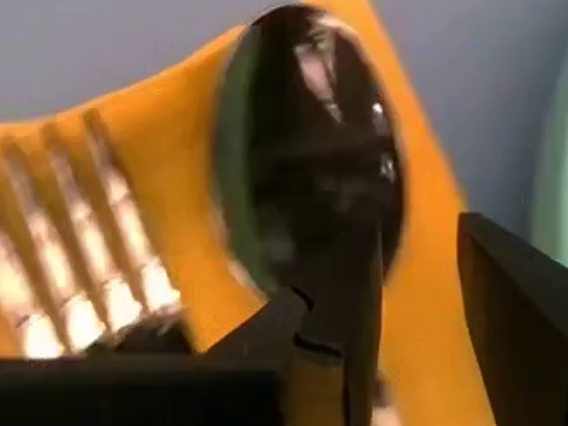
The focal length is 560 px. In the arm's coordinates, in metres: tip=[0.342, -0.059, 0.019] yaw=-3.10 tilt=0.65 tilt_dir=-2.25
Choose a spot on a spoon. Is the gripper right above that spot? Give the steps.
Spoon: at (308, 170)
Spot straight below the gripper: (401, 231)
Error right in the image ≈ -0.022 m
Error up in the image ≈ 0.012 m
Image right, in the arm's axes = (cos(yaw), sin(yaw)) = (cos(-3.10), sin(-3.10)) = (-0.999, -0.042)
Image up, in the arm's axes = (-sin(yaw), cos(yaw)) = (0.042, -0.999)
Move = error right × image right + error up × image up = -0.022 × (-0.999, -0.042) + 0.012 × (0.042, -0.999) = (0.022, -0.011) m
Goal = tip + move = (0.342, -0.059) + (0.022, -0.011) = (0.364, -0.070) m
Distance to move = √(0.022² + (-0.011)²) = 0.025 m
Lined up (within 0.02 m)? 0.025 ≥ 0.02, so no
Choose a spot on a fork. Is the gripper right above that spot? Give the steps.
Fork: at (67, 241)
Spot straight below the gripper: (401, 231)
Error right in the image ≈ -0.062 m
Error up in the image ≈ -0.001 m
Image right, in the arm's axes = (cos(yaw), sin(yaw)) = (cos(-3.10), sin(-3.10)) = (-0.999, -0.042)
Image up, in the arm's axes = (-sin(yaw), cos(yaw)) = (0.042, -0.999)
Move = error right × image right + error up × image up = -0.062 × (-0.999, -0.042) + (-0.001) × (0.042, -0.999) = (0.062, 0.004) m
Goal = tip + move = (0.342, -0.059) + (0.062, 0.004) = (0.404, -0.055) m
Distance to move = √(0.062² + 0.004²) = 0.062 m
Lined up (within 0.02 m)? 0.062 ≥ 0.02, so no
